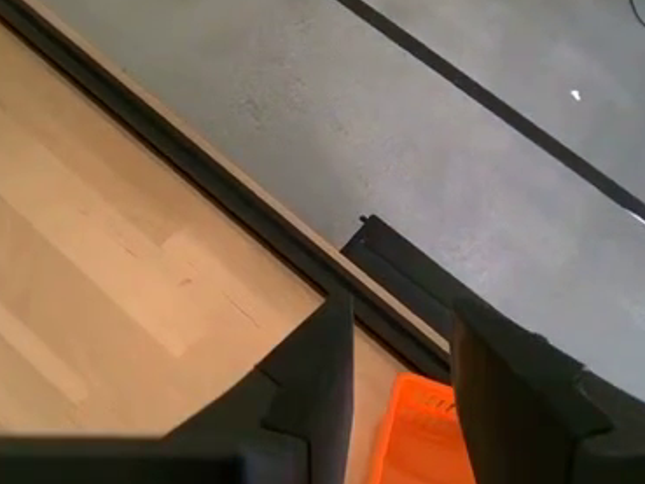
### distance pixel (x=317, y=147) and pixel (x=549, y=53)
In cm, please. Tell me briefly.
The segment joining pixel (x=317, y=147) and pixel (x=549, y=53) has a length of 96.5 cm.

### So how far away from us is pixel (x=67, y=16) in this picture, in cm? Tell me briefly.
The distance between the lens and pixel (x=67, y=16) is 154.0 cm.

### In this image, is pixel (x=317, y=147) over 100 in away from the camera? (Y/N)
N

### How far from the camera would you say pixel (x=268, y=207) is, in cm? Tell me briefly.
In this image, the depth of pixel (x=268, y=207) is roughly 41.2 cm.

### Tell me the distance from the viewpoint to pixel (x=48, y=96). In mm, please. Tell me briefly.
Seen from the camera, pixel (x=48, y=96) lies at a depth of 434 mm.

